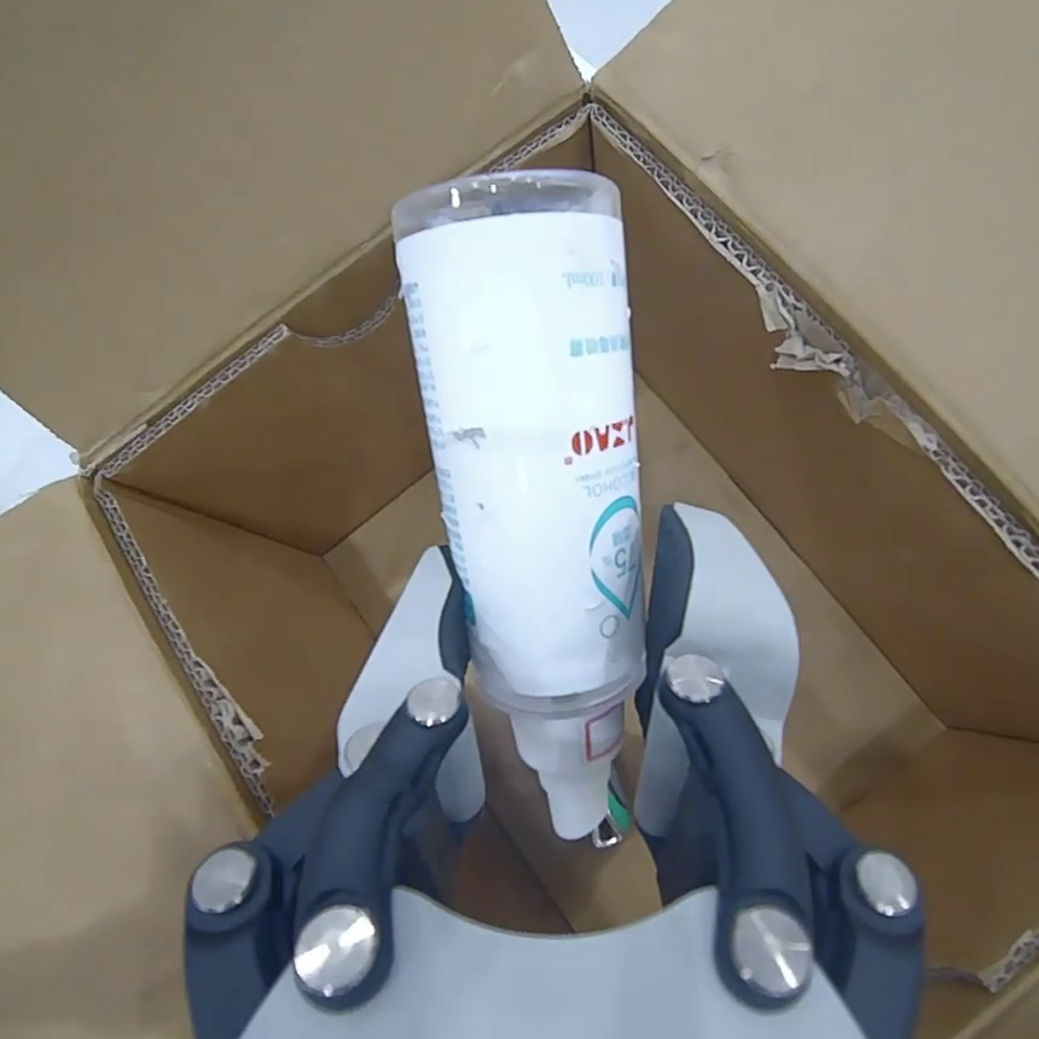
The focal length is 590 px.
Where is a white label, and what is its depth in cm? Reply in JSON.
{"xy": [521, 320], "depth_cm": 9.8}
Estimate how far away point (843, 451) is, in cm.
21.0
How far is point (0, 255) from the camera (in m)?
0.17
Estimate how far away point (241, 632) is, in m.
0.22
